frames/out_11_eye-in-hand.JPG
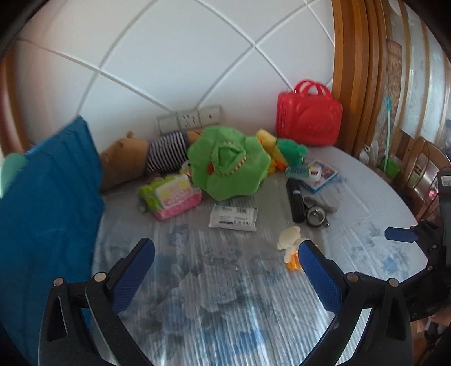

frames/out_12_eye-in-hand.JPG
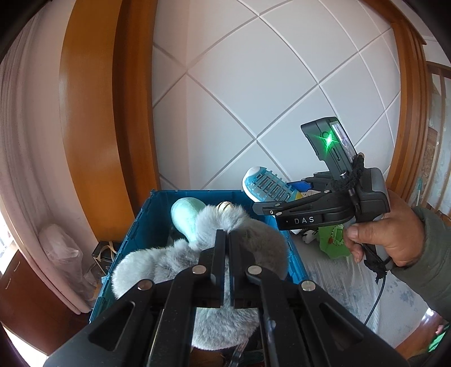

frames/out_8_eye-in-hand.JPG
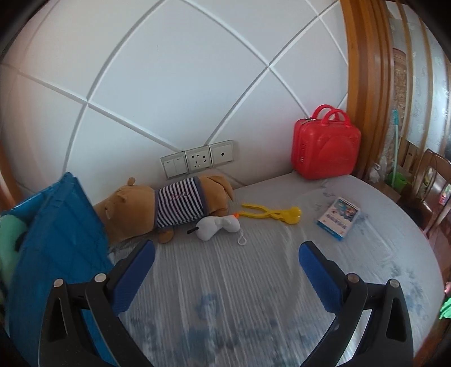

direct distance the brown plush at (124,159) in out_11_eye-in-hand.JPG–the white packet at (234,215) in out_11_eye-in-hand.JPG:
38.1 centimetres
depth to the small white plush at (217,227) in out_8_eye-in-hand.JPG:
46.1 centimetres
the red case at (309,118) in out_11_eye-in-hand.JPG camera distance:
58.1 centimetres
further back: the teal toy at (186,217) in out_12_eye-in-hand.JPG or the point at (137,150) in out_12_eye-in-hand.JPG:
The point at (137,150) in out_12_eye-in-hand.JPG
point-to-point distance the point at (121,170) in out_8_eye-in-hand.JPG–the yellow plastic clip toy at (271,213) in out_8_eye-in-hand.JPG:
49.6 centimetres
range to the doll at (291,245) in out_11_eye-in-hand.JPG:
33.1 centimetres
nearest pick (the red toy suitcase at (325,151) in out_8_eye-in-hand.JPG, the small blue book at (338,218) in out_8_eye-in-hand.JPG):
The small blue book
